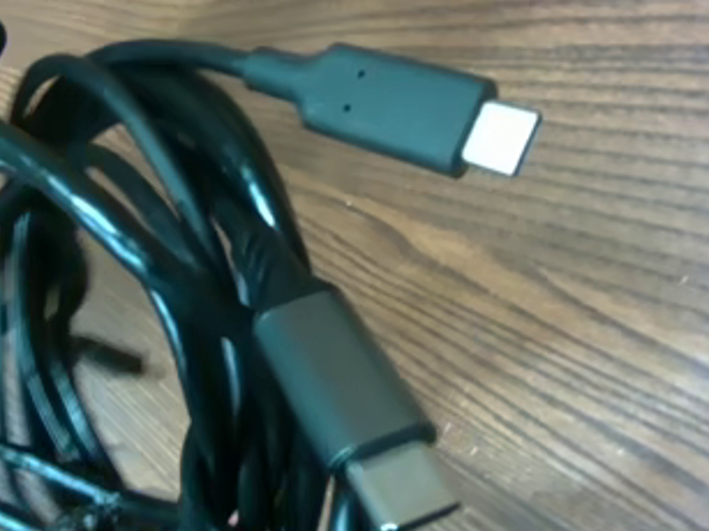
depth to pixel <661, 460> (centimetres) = 23.6
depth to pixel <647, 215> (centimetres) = 25.4
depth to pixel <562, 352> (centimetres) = 26.0
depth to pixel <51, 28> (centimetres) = 52.8
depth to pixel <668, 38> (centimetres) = 26.5
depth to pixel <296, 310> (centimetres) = 9.3
